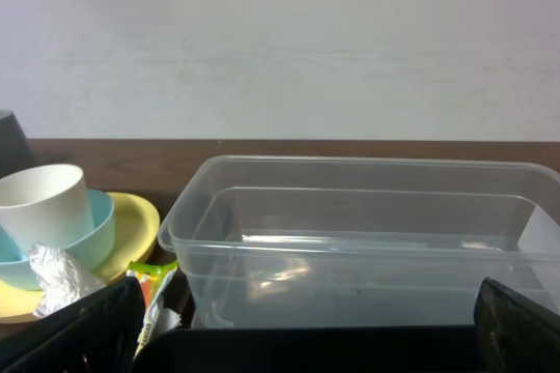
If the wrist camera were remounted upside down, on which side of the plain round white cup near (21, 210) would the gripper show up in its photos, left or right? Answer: left
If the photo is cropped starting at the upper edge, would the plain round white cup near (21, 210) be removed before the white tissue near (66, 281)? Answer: yes
